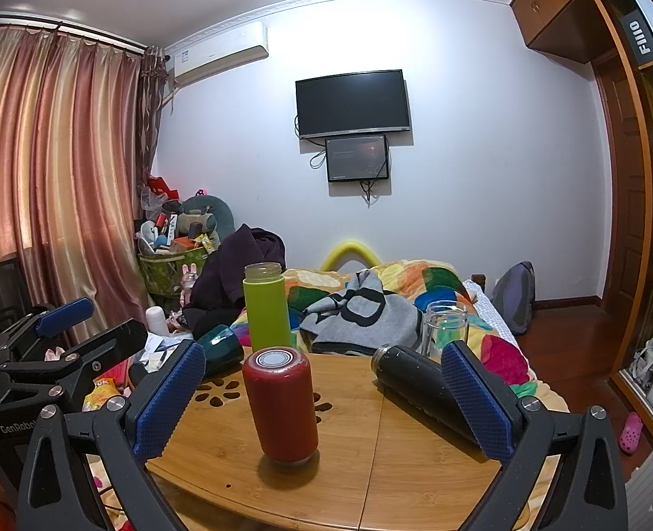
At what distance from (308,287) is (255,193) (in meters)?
1.22

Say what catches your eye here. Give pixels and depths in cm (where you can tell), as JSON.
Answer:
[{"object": "dark green cup", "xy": [220, 349], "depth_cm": 42.2}, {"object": "red cup", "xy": [280, 405], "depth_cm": 21.4}, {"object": "clear glass jar", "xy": [442, 329]}, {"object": "round wooden table", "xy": [409, 464], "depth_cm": 23.2}, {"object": "wardrobe", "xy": [647, 236]}, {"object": "black bottle", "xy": [422, 387], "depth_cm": 30.0}]

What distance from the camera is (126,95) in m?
1.57

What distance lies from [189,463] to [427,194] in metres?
1.86

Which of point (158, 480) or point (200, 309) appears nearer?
point (158, 480)

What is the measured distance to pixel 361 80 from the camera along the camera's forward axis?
62.00 inches

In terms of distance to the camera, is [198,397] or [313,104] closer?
[198,397]

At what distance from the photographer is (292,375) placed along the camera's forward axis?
216mm

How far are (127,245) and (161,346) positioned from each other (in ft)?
4.22

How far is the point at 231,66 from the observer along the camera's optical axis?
1767mm

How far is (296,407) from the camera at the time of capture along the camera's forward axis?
22.0 cm

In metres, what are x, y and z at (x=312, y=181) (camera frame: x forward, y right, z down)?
(1.891, -0.098, -0.581)

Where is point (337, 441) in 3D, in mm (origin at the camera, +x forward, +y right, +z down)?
(279, 14, 202)

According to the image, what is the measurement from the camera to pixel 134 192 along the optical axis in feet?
6.09

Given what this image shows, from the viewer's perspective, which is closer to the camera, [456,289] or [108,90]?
[456,289]

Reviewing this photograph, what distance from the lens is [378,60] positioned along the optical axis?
1554mm

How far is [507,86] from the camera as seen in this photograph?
1.39m

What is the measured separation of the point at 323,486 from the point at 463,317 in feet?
0.90
